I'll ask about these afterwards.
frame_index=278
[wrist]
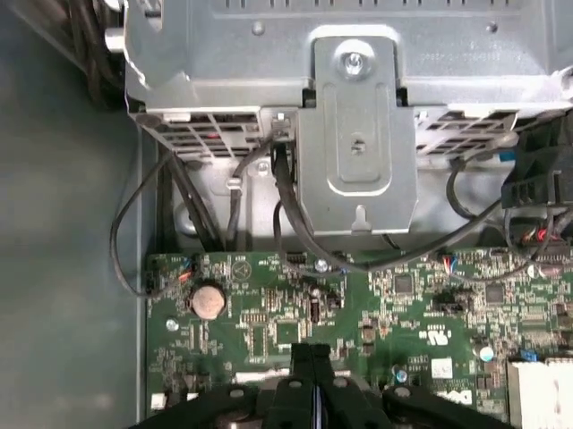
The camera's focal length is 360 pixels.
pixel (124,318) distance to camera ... 198 millimeters
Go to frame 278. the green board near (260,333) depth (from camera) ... 222 millimeters
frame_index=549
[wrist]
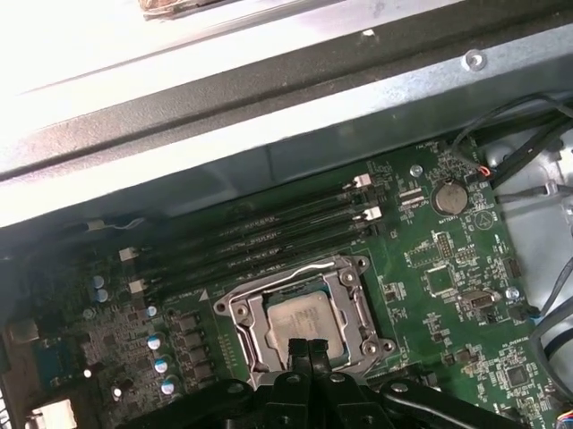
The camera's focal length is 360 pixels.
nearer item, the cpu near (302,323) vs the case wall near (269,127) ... The case wall
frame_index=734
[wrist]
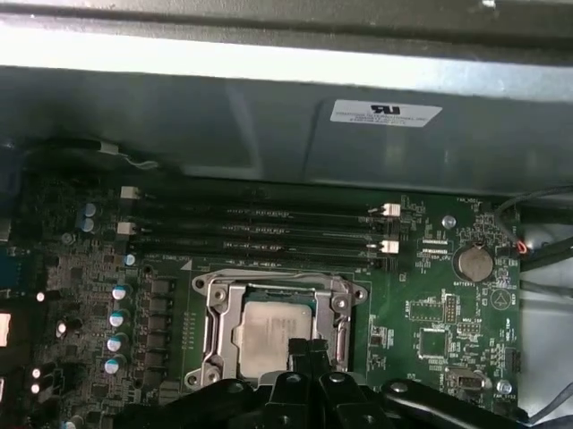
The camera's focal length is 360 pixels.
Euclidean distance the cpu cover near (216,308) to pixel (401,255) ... 113 millimeters
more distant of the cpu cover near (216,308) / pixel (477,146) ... The cpu cover near (216,308)
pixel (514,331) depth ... 208 millimeters
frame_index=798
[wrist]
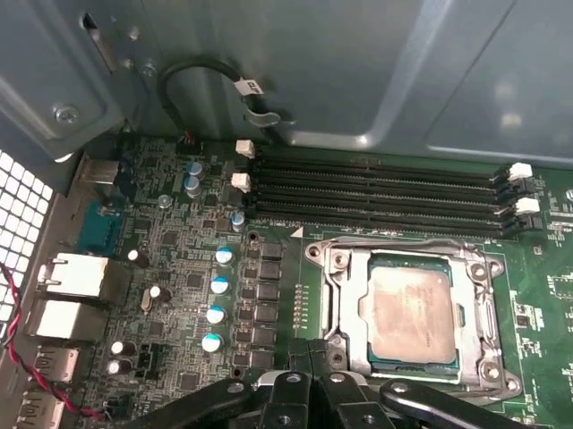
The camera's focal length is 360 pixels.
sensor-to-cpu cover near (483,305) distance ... 170 millimeters
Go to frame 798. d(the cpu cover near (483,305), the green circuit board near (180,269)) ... 149 millimeters
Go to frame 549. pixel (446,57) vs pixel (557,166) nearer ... Pixel (446,57)
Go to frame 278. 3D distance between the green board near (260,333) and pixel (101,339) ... 90 millimeters
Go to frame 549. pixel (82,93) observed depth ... 253 millimeters
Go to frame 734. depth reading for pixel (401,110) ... 102 millimeters
